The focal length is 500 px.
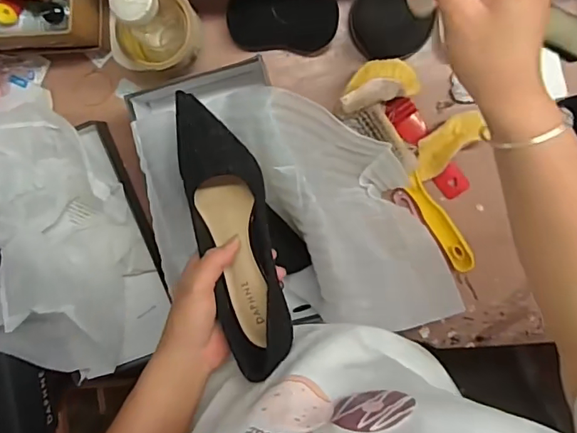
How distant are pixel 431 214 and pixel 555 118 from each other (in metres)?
0.280

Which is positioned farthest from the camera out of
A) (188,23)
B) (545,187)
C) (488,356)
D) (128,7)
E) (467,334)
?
(488,356)

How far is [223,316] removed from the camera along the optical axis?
436mm

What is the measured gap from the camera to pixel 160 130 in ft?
1.774

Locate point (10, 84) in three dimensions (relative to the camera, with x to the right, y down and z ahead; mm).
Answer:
(-354, -167, 599)

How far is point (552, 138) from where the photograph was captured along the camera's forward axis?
1.147 ft

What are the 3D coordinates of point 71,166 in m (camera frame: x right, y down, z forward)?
(-0.271, -0.063, 0.600)

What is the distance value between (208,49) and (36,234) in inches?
12.33

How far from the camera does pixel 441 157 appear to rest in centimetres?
59.1

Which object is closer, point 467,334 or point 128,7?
point 128,7

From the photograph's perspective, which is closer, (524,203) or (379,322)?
(524,203)

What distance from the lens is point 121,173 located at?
625mm

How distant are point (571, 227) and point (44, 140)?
539 mm

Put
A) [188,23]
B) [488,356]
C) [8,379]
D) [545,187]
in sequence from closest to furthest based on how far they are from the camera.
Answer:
[545,187], [188,23], [8,379], [488,356]

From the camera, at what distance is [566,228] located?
36.1cm

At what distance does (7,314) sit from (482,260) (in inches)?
21.85

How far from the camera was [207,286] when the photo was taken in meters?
0.423

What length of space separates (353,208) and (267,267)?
0.572ft

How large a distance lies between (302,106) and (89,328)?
342 millimetres

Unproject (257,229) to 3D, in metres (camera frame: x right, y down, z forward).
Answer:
(-0.029, 0.011, 0.446)

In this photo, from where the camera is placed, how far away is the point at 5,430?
0.574m

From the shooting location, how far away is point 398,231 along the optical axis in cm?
56.7

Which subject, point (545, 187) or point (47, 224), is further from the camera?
point (47, 224)
